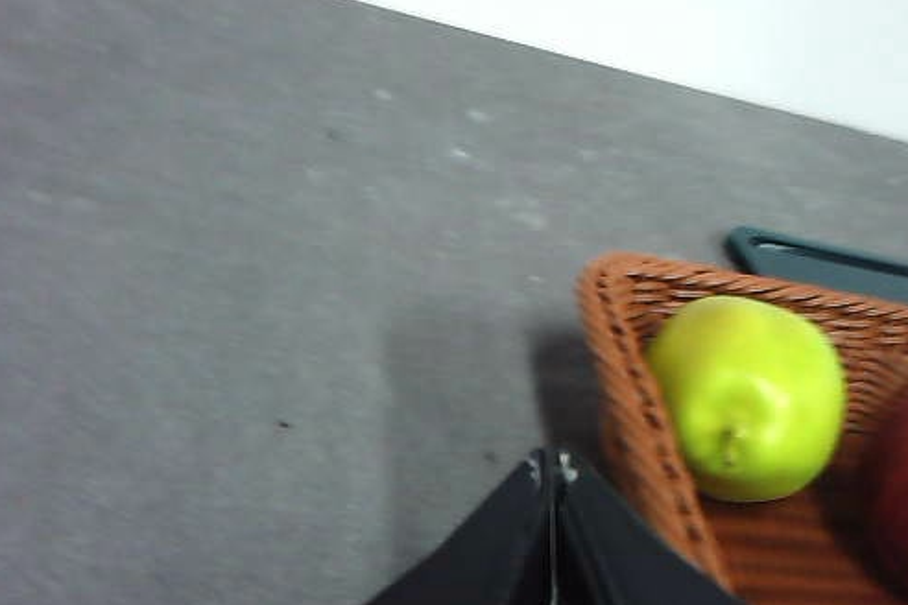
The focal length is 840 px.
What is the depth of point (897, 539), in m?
0.279
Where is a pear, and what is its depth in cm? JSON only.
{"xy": [746, 397], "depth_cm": 25.8}
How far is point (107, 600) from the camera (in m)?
0.219
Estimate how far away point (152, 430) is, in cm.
26.8
